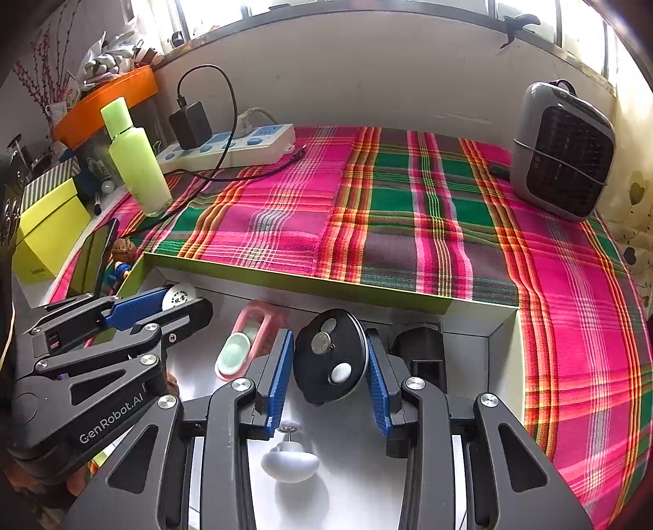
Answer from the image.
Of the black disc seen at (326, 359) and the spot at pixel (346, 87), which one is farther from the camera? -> the spot at pixel (346, 87)
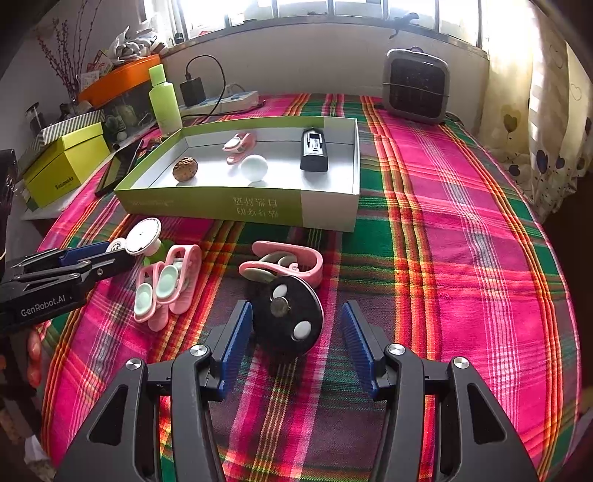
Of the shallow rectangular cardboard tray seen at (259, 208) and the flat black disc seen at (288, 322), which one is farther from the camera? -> the shallow rectangular cardboard tray
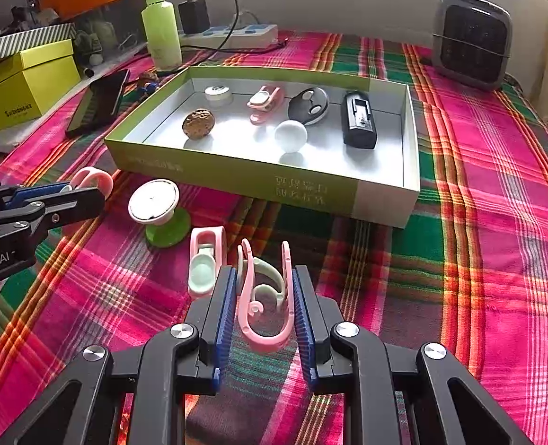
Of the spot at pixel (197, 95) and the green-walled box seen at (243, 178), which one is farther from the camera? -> the spot at pixel (197, 95)
